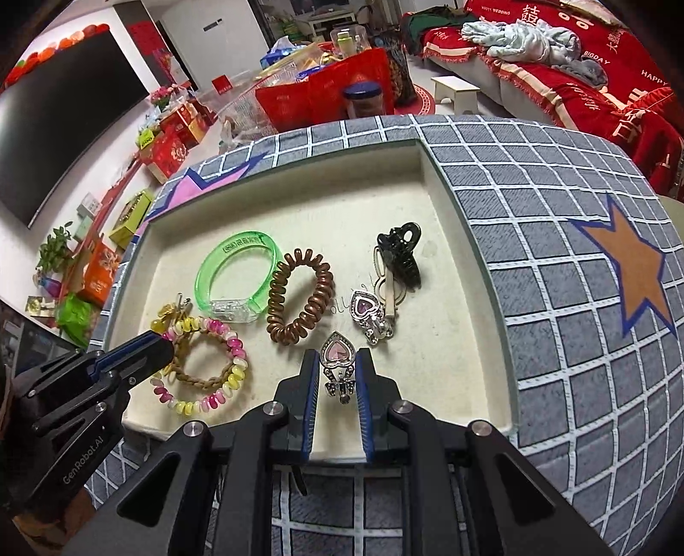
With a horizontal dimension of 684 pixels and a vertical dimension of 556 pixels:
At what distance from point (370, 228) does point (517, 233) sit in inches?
4.48

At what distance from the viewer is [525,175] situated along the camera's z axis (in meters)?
0.181

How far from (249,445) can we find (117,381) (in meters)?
0.101

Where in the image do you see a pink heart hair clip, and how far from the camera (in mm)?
(338, 353), 136 mm

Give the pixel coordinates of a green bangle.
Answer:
(240, 274)

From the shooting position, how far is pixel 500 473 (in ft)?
0.162

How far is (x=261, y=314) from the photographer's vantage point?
174 mm

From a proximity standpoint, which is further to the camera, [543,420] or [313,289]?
[313,289]

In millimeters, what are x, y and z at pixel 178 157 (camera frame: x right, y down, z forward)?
(-1327, -1148, 1734)

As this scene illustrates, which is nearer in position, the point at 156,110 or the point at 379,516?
the point at 379,516

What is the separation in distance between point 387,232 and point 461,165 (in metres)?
0.110

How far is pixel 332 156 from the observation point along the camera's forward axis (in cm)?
19.5

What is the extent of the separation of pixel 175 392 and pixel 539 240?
0.297 metres

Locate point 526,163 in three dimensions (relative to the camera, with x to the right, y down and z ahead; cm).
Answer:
(19.1, -12.9, 18.7)

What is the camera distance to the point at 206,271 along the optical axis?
0.195 m

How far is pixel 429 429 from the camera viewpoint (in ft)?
0.221

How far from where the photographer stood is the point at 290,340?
146 millimetres

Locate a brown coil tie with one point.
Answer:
[299,295]

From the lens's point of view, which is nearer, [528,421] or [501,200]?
[528,421]

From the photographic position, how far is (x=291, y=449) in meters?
0.065
